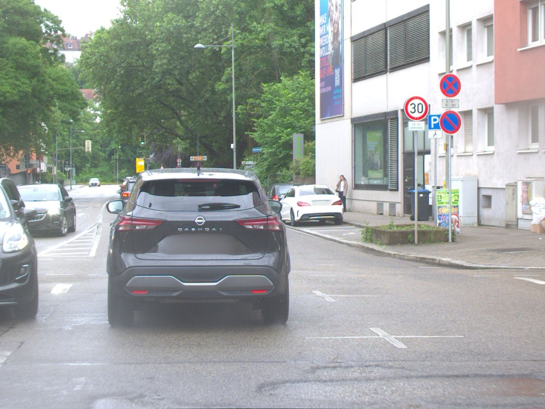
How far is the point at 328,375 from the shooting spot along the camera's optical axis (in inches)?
345

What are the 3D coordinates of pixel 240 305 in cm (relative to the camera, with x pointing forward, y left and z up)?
(1090, 30, -93)

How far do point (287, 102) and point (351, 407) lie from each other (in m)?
60.7

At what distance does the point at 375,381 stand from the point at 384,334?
2.46 meters

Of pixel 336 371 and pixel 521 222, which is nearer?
pixel 336 371

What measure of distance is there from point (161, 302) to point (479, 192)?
26401 mm

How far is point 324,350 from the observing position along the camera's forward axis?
1006cm

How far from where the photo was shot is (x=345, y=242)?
30.5 m

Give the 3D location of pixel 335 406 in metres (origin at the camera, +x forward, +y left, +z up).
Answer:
(7.72, -0.41, -1.32)

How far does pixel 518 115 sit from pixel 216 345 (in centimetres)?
2505

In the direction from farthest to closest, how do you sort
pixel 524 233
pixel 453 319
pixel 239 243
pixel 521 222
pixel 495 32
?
1. pixel 495 32
2. pixel 521 222
3. pixel 524 233
4. pixel 453 319
5. pixel 239 243

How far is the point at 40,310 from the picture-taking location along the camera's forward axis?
12266mm

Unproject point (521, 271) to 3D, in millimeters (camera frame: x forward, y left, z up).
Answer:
(20422, -4341, -1157)

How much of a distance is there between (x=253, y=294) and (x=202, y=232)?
738 millimetres

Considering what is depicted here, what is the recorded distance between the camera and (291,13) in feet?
245

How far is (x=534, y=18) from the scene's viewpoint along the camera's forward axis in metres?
32.2

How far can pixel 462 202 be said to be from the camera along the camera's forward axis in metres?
30.7

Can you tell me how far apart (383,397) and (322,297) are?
6.38m

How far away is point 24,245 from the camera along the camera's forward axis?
40.2 feet

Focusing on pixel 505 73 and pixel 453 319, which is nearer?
pixel 453 319

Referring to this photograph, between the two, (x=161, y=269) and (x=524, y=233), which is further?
(x=524, y=233)

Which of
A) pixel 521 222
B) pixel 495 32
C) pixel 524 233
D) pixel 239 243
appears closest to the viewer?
pixel 239 243

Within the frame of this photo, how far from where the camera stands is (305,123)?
67.6 m
